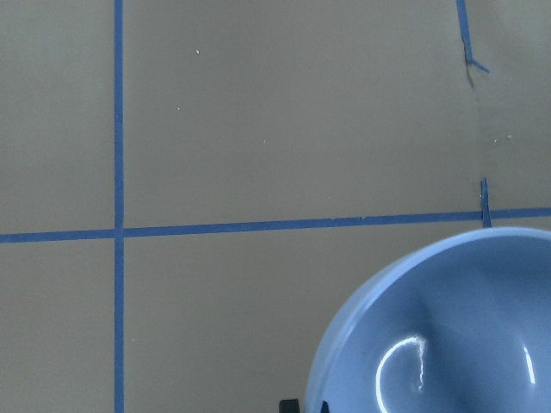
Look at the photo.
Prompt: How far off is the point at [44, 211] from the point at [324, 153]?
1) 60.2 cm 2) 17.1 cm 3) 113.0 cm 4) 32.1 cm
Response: 4)

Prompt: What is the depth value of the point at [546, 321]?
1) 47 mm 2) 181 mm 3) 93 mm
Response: 2)

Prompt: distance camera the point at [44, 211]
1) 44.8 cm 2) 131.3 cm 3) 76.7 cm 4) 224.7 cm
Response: 1)

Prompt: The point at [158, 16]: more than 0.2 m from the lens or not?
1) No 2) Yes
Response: 2)

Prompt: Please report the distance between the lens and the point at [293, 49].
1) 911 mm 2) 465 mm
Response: 2)

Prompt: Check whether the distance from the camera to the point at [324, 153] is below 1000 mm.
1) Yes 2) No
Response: 1)

